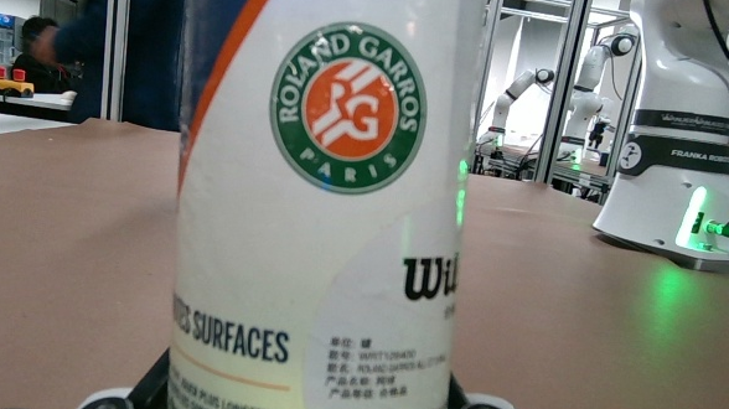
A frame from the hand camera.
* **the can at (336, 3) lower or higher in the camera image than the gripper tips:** Higher.
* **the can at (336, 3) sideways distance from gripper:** Right 0.011 m.
